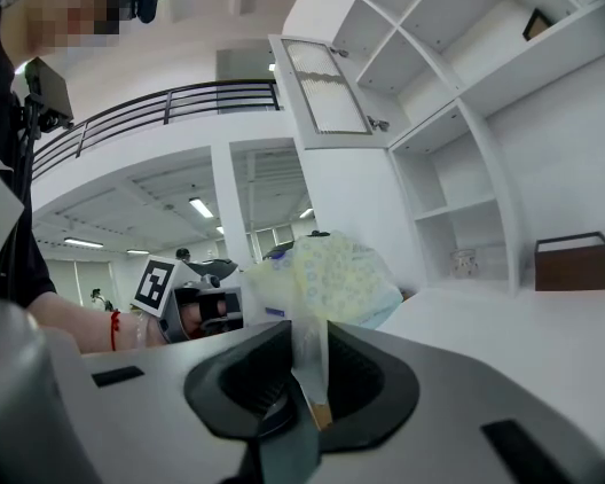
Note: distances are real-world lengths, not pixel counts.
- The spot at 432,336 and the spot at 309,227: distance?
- 5.4 m.
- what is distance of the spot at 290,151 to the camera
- 2.5 m.
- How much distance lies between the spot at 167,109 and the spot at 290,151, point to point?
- 1.9 m.
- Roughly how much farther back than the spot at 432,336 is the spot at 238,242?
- 1.3 m.
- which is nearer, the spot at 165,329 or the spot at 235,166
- The spot at 165,329.
